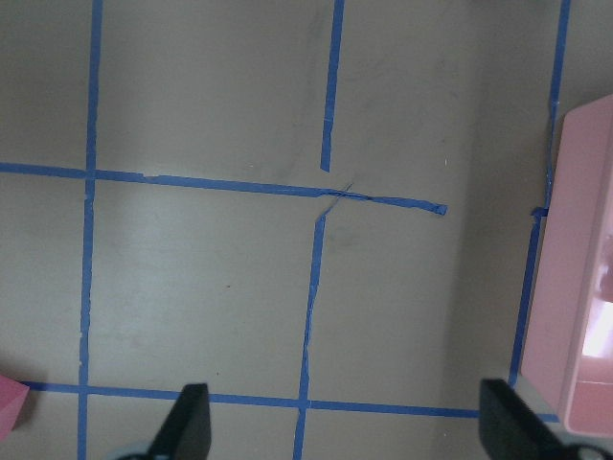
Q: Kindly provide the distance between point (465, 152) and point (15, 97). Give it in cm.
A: 46.8
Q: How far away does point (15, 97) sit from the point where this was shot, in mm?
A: 449
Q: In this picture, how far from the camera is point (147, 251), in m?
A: 0.473
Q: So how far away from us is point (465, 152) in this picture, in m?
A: 0.474
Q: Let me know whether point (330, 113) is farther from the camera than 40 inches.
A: no
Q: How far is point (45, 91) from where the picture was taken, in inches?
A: 17.7
